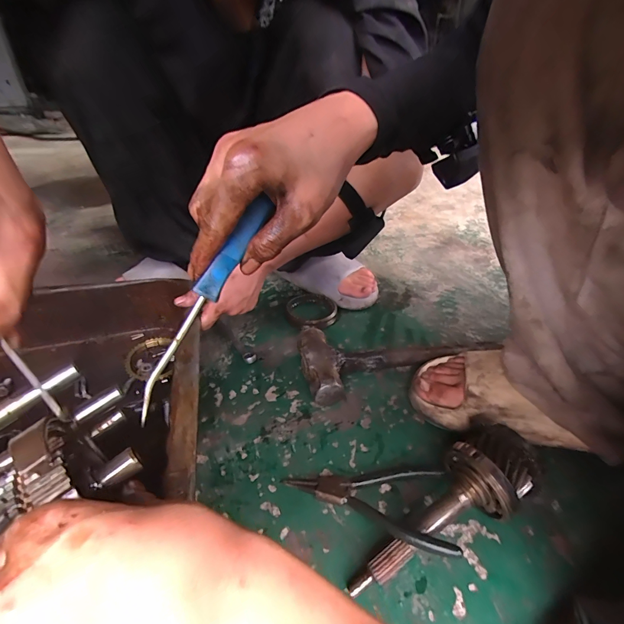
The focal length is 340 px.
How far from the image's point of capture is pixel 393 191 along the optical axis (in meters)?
0.434

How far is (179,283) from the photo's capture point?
1.642 ft

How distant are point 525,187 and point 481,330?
1.342 feet

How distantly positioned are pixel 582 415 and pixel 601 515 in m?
0.099

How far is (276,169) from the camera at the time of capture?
193mm

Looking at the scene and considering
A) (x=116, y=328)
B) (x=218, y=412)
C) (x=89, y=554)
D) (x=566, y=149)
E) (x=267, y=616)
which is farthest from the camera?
(x=116, y=328)

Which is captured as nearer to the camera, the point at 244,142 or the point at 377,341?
the point at 244,142

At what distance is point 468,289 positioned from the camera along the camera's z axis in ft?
2.276

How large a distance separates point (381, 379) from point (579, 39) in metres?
0.397

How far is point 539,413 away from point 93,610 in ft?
1.343

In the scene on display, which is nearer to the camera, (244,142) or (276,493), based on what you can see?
(244,142)

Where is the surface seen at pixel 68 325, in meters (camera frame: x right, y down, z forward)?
(-0.353, 0.020, 0.494)

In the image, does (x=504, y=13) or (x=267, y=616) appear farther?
(x=504, y=13)

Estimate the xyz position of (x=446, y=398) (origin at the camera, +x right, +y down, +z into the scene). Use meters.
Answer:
(0.161, 0.104, 0.408)

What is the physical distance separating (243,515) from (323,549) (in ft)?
0.277

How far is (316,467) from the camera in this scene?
1.220 ft

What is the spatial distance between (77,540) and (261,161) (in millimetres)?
190

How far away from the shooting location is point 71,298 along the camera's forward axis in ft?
1.548

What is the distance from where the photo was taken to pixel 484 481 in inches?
12.11

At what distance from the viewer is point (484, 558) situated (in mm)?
302

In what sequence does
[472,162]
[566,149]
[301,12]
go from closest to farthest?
[566,149] → [472,162] → [301,12]

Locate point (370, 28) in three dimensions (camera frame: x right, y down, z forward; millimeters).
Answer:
(60, -294, 353)

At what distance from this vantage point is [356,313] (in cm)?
61.6
